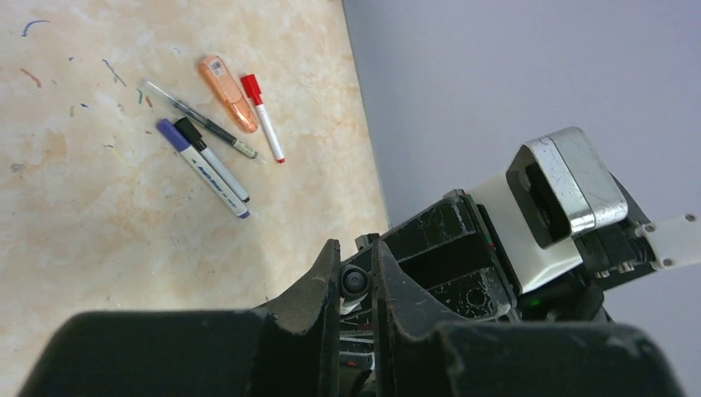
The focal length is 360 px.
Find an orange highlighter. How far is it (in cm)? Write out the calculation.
Pixel: (226, 83)
Edge pixels: (205, 57), (255, 130)
Size in pixels = sqrt((255 - 205)^2 + (130 - 57)^2) = 88 px
Real size ≈ 8.7 cm
Distance = focal length * real size / size in pixels = 360 * 8.7 / 88 = 35.6 cm
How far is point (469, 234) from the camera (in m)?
0.172
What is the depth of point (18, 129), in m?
0.242
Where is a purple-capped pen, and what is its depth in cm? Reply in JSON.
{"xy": [198, 165], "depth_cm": 33.8}
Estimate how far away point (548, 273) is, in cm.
16.8
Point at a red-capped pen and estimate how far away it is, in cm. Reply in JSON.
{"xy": [262, 115], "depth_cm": 40.9}
